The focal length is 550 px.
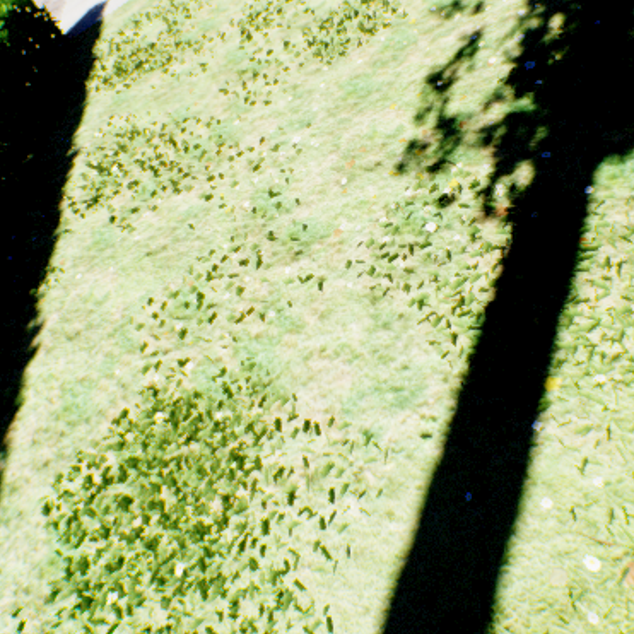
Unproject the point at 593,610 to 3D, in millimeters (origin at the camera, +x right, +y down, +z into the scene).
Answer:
(1461, 1499, 3092)

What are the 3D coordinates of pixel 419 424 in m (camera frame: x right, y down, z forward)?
(0.74, 0.73, 4.05)

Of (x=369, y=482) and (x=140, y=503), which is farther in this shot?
(x=140, y=503)

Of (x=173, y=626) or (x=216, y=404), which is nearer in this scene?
(x=173, y=626)

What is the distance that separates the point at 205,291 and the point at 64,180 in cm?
496

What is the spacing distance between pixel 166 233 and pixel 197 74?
377cm

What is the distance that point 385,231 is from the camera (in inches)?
198

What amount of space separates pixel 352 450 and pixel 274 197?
10.4ft

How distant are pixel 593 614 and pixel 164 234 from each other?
5.70 m

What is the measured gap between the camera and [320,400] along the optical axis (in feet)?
15.0

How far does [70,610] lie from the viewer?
4.79 meters

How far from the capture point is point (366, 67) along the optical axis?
21.9 feet

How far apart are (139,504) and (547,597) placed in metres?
3.20

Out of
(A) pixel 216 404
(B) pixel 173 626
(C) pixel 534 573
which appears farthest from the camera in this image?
(A) pixel 216 404

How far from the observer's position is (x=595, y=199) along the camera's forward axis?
4.17m

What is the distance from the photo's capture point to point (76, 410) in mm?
5983

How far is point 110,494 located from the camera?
5.18 meters

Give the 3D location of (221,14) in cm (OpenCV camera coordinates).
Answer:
(-189, -597, 1001)

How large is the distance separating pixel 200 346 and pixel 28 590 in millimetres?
2347

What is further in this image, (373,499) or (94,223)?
(94,223)

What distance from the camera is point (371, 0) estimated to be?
741cm

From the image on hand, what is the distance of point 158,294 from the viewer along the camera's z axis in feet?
20.7

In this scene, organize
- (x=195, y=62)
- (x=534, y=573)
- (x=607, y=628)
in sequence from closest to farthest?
(x=607, y=628)
(x=534, y=573)
(x=195, y=62)
